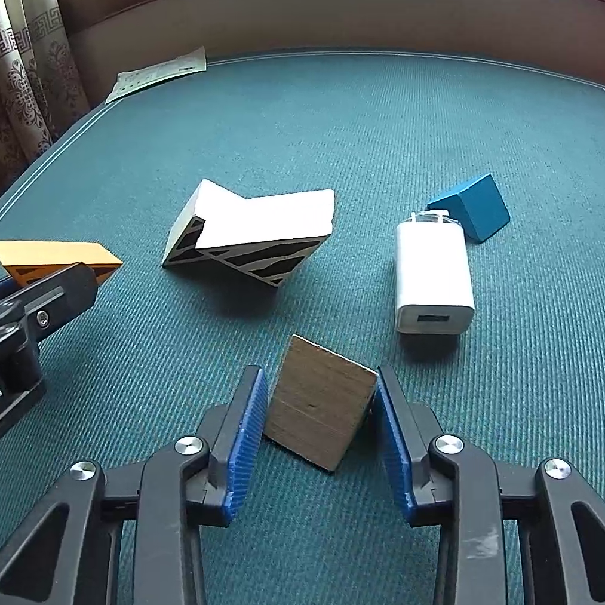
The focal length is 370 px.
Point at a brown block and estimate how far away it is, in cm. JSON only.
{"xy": [321, 410], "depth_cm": 10.9}
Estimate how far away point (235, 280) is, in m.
0.17
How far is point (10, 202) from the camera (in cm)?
26.1
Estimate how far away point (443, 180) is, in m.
0.20
